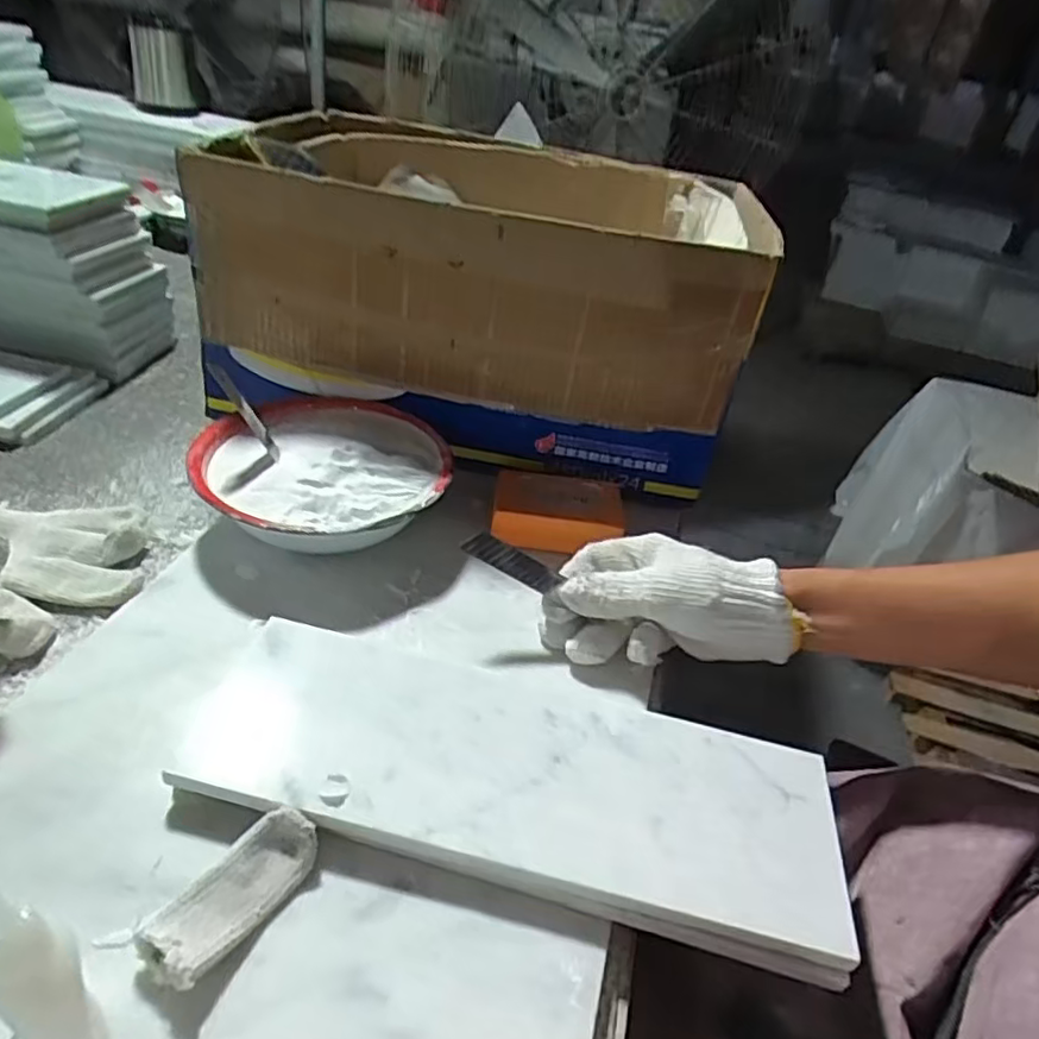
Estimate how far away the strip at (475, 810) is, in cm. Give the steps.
Edge pixels: (187, 714), (850, 919)
Physical span ≈ 33.9 cm
Span in pixels = sqrt((850 - 187)^2 + (919 - 714)^2) = 694 px
Focal length ≈ 710 px
Depth = focal length * physical span / span in pixels = 710 * 33.9 / 694 = 34.7 cm
